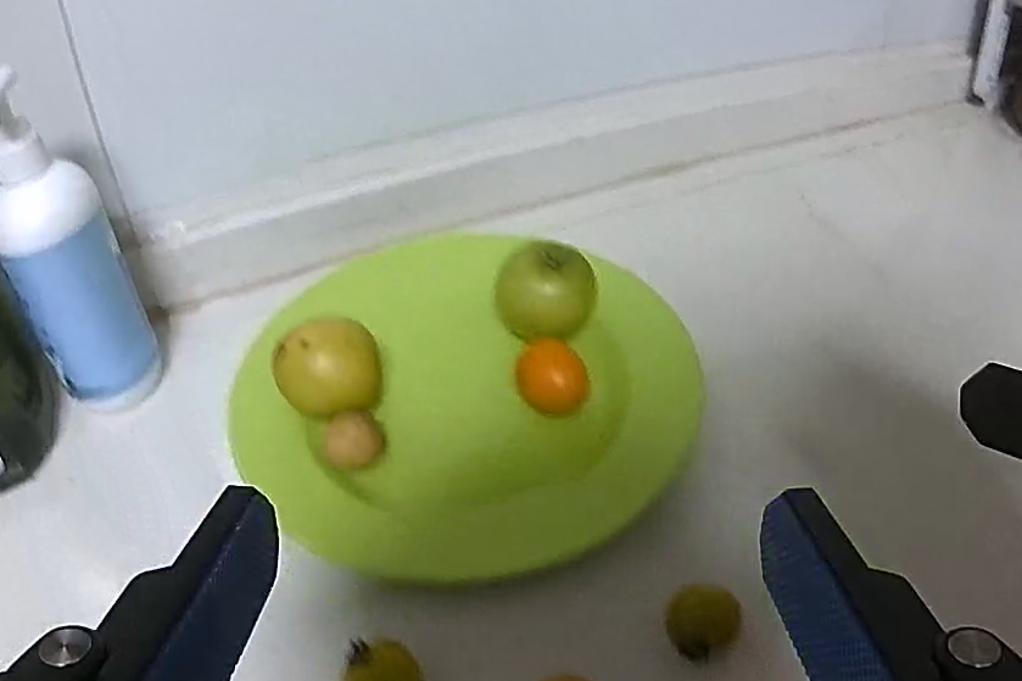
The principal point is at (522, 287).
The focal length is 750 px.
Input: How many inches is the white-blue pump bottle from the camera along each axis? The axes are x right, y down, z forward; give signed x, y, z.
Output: (-8.0, -0.6, 11.7)
